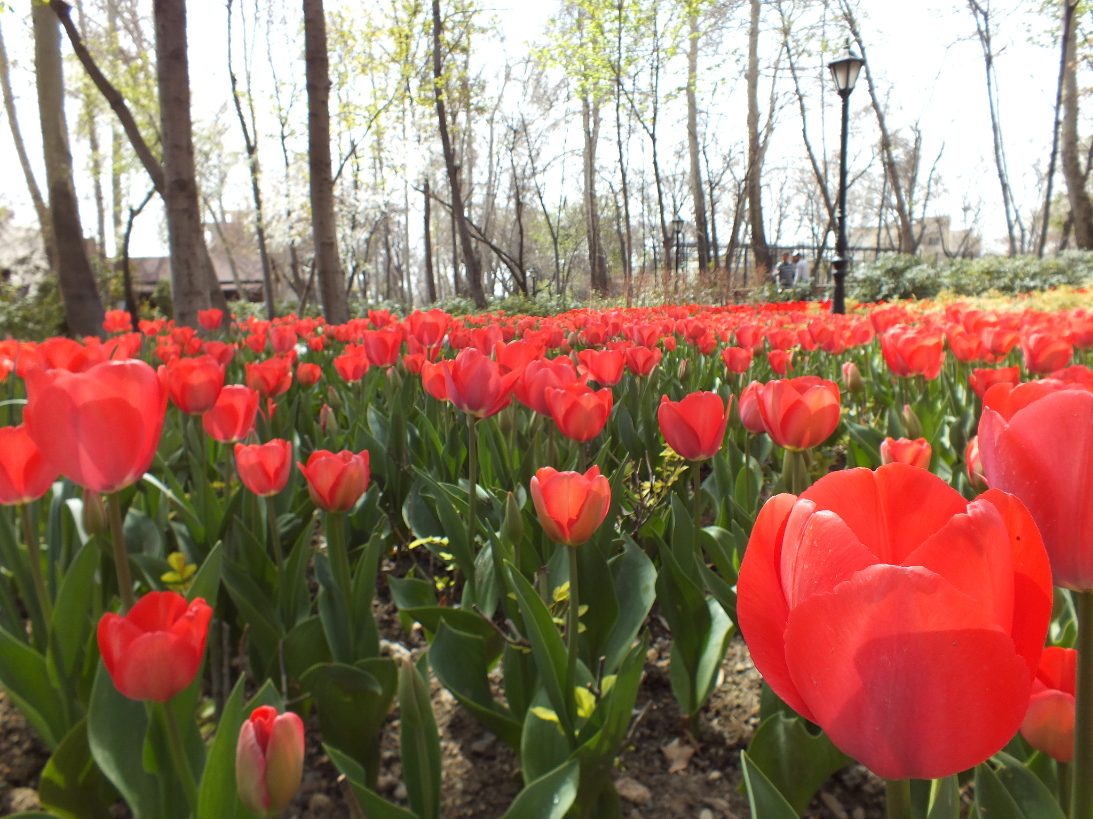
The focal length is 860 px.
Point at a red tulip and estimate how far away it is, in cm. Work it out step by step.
Location: (899, 615)
Opposite edges: (767, 502), (1019, 722)
Apparent size = √((1019 - 767)² + (722 - 502)²) = 335 px
Actual size ≈ 7.0 cm
Depth = focal length · actual size / apparent size = 860 · 7.0 / 335 = 18.0 cm
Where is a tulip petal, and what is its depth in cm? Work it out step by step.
Location: (890, 671)
Opposite edges: (793, 611), (1014, 732)
Apparent size = √((1014 - 793)² + (732 - 611)²) = 252 px
Actual size ≈ 5.2 cm
Depth = focal length · actual size / apparent size = 860 · 5.2 / 252 = 17.7 cm
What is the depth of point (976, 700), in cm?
17.7
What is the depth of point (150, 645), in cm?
26.7
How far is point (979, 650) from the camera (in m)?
0.17
